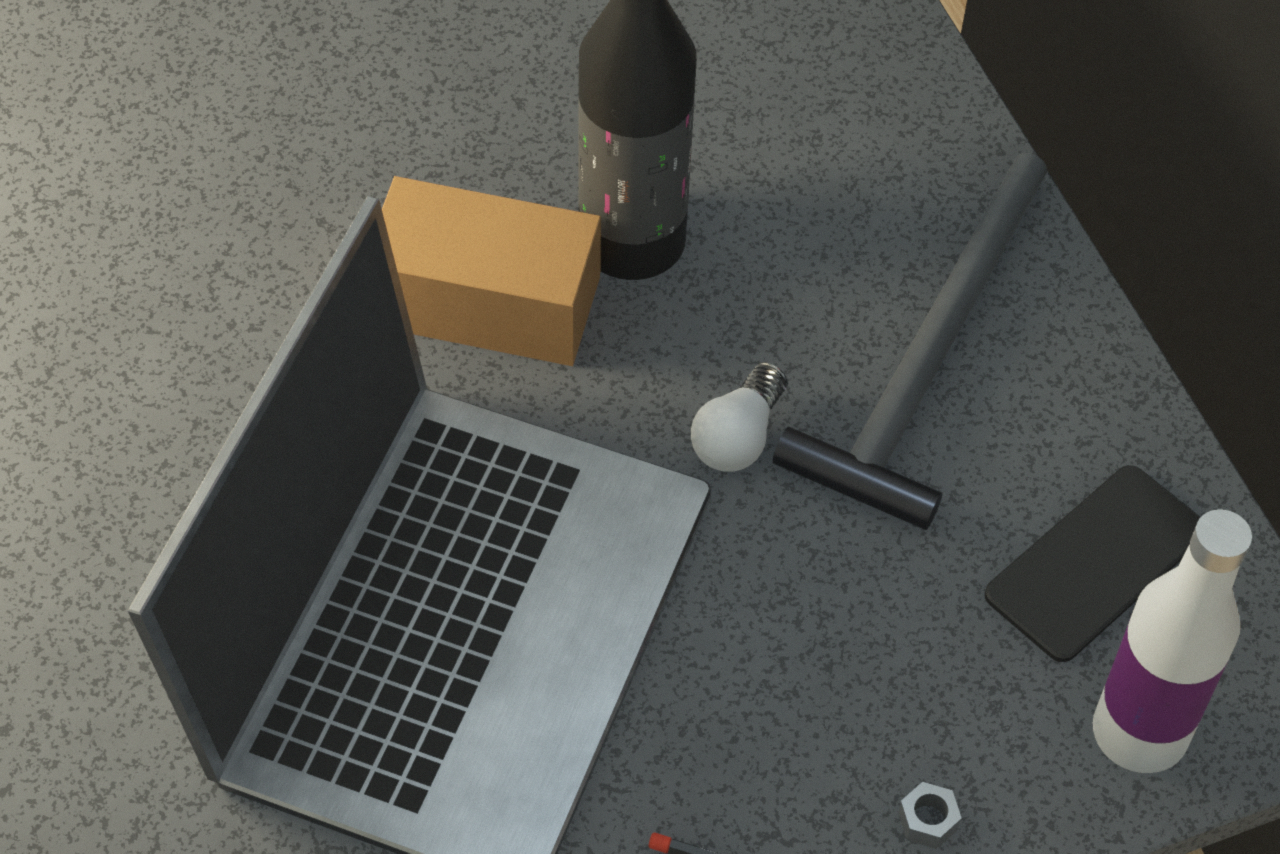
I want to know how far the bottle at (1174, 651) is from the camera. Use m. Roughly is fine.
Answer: 1.4 m
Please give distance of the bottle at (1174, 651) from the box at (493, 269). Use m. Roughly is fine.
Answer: 0.5 m
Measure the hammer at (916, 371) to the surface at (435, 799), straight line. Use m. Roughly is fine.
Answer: 0.4 m
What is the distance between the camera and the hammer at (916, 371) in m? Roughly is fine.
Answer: 1.6 m
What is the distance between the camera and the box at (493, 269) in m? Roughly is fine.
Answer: 1.6 m
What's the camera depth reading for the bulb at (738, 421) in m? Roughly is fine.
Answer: 1.6 m
